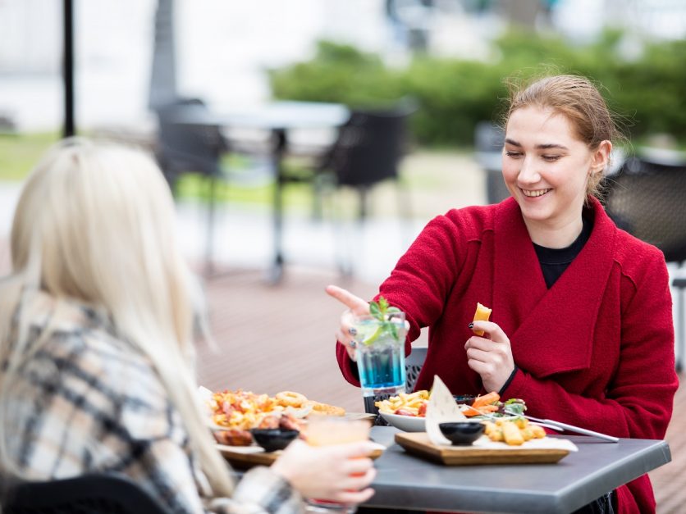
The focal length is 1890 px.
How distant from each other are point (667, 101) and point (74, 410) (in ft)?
79.0

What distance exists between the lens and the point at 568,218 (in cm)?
446

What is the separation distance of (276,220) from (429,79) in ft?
44.4

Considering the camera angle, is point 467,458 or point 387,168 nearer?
point 467,458

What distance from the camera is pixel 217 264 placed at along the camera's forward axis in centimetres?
1503

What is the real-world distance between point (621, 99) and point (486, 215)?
71.9 feet

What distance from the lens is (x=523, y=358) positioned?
4.22 metres

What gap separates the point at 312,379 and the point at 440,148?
1860cm

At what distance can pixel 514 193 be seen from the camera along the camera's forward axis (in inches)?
173

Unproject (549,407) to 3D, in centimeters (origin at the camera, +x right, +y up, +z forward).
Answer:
(44, -32, 406)

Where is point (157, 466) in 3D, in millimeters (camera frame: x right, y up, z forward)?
(-280, -317, 2851)

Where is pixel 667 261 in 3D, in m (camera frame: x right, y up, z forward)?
(1.73, -0.02, 10.11)

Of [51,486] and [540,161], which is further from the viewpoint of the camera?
[540,161]

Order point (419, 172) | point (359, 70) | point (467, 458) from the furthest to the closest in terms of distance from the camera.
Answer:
point (359, 70) > point (419, 172) > point (467, 458)

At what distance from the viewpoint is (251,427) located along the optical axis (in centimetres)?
344

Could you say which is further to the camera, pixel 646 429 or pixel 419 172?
pixel 419 172

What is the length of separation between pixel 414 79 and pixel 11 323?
24.8 meters

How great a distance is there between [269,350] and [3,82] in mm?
5526

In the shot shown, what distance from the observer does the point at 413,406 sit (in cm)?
375

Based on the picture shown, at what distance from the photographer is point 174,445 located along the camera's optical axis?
9.41 feet

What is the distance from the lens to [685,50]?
27.2 metres

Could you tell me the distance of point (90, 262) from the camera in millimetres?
2872

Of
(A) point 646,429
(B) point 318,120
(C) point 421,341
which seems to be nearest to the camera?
(A) point 646,429
